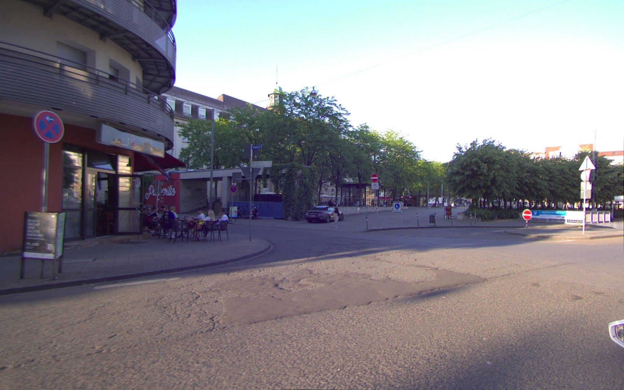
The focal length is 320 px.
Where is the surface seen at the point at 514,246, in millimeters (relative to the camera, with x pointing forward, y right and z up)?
(11114, 6947, -1636)

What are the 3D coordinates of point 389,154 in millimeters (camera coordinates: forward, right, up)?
(56916, 13418, 7346)

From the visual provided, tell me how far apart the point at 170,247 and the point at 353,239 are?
22.1 ft

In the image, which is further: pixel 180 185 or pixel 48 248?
pixel 180 185

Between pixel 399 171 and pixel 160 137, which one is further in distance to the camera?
pixel 399 171

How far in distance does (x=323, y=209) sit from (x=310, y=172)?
5.81 meters

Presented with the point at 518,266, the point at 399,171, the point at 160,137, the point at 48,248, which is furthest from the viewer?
the point at 399,171

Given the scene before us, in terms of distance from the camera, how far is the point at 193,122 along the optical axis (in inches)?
1808

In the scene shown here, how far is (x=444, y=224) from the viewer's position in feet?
75.4

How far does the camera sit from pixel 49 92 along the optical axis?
835 centimetres

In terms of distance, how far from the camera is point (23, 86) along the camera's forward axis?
7.96 m

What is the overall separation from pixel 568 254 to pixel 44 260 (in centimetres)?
1383

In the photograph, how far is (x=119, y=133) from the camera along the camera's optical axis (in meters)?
10.6

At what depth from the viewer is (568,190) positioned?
3938 cm

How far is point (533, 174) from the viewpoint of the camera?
1387 inches

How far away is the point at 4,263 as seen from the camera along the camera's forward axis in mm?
7091

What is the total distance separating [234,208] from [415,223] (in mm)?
14865

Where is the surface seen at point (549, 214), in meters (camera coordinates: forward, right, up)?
(28.60, 21.05, -1.45)

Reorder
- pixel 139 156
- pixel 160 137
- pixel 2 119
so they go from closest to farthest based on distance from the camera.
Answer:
pixel 2 119, pixel 160 137, pixel 139 156

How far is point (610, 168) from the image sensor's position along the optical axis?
41.3 meters

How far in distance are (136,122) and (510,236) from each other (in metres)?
17.4

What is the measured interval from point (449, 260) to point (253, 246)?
6.01m

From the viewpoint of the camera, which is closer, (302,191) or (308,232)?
(308,232)
